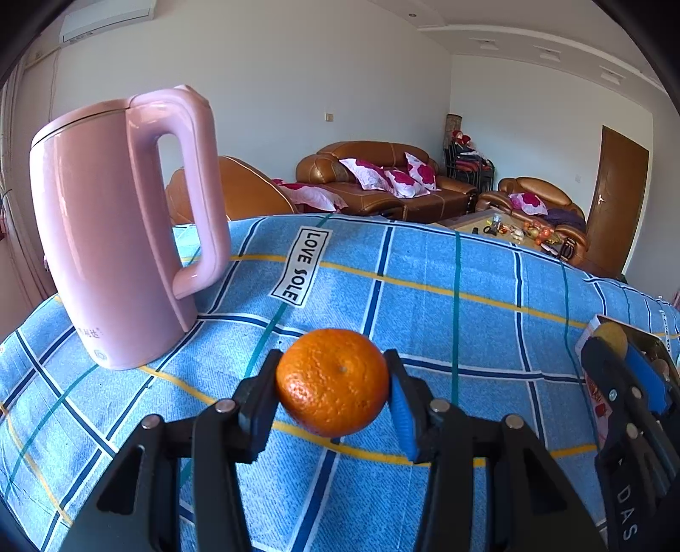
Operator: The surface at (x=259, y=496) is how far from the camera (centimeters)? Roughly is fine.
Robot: ~11 cm
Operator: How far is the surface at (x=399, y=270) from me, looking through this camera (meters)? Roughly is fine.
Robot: ~0.26 m
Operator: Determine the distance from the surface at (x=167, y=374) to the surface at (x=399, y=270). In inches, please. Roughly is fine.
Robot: ~9 in
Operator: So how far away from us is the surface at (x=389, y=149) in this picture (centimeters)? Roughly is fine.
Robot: ~258 cm
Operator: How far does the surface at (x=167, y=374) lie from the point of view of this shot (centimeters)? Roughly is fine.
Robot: ~17 cm
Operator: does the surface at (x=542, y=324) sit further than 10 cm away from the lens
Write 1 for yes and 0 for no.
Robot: 1
